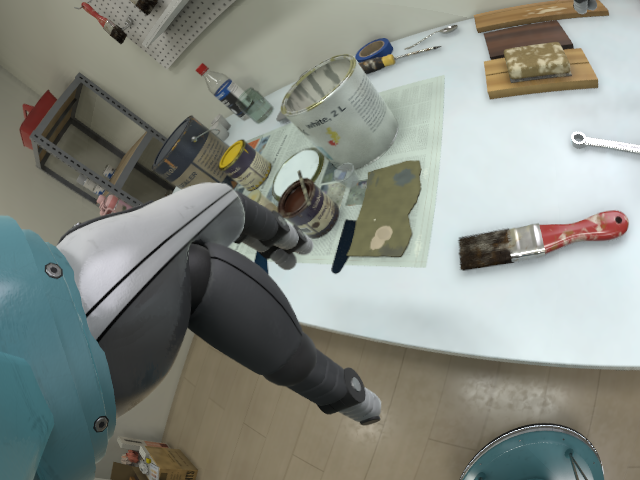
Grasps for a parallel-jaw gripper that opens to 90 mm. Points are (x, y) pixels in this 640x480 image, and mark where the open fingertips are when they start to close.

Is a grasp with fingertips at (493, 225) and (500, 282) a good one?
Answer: No

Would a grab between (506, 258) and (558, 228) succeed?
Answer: No

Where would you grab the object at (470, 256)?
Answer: [[539, 217], [550, 265]]

